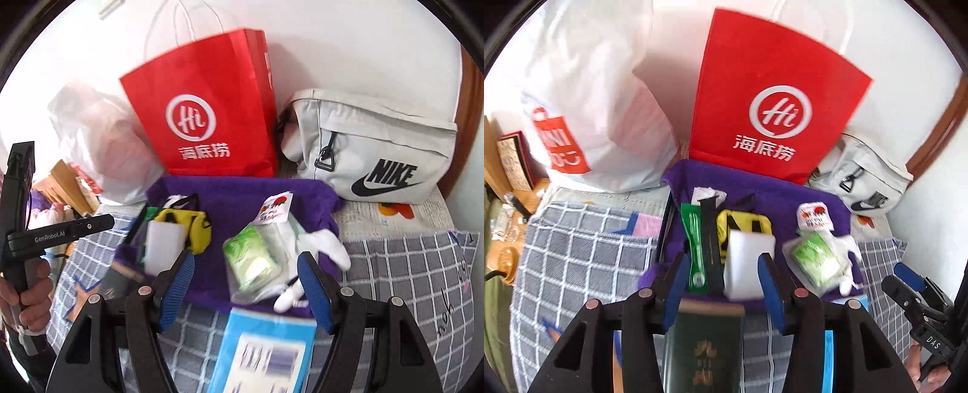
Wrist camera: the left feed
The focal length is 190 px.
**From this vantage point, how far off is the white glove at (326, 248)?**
approx. 21.4 cm

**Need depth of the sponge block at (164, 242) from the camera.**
approx. 23.9 cm

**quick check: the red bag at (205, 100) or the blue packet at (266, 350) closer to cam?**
the blue packet

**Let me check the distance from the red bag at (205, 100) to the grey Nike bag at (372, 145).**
approx. 24.9 cm

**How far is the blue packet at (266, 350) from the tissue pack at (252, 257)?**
approx. 11.2 cm

